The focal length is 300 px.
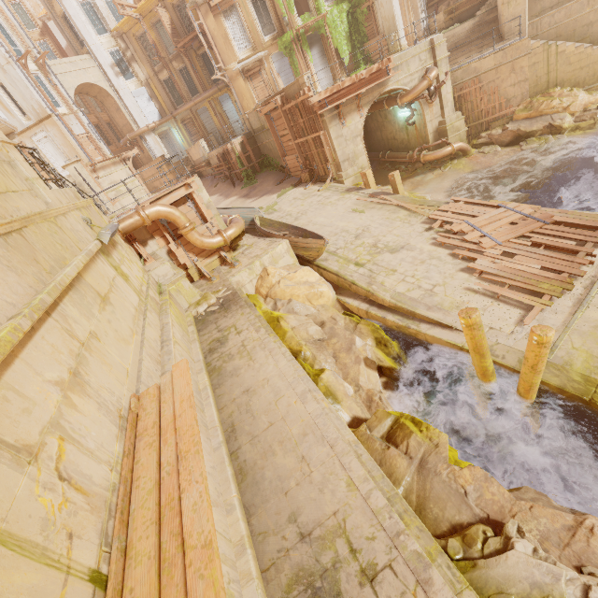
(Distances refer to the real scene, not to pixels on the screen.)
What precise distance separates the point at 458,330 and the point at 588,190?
10253 mm

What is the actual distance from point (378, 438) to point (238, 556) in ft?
10.8

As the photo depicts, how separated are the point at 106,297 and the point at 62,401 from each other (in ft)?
9.10

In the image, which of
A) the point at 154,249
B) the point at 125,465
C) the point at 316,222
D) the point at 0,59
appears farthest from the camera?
the point at 0,59

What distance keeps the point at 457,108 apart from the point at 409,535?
21820mm

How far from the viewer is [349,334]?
873 centimetres

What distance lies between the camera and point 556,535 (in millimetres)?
3779

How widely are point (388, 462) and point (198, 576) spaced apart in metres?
4.13

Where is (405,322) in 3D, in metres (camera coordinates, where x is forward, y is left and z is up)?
(9.07, -3.22, -0.72)

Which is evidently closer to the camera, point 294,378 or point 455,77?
point 294,378

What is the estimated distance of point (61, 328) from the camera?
335 centimetres

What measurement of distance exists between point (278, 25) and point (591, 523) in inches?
1227

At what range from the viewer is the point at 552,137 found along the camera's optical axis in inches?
628

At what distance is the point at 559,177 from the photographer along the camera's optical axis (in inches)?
544

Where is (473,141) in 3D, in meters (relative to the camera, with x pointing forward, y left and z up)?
(18.38, -10.71, 9.68)

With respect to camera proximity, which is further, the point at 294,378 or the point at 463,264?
the point at 463,264

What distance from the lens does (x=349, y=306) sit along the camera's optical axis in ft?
35.4

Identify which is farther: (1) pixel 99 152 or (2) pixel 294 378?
(1) pixel 99 152

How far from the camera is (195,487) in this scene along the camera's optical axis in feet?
7.80

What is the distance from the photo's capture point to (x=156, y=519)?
2.31m

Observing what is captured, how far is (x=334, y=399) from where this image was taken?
7098mm

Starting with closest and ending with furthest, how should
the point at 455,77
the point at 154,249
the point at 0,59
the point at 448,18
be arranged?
the point at 154,249, the point at 455,77, the point at 448,18, the point at 0,59

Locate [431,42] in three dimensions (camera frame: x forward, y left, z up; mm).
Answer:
(15984, -7068, 13712)
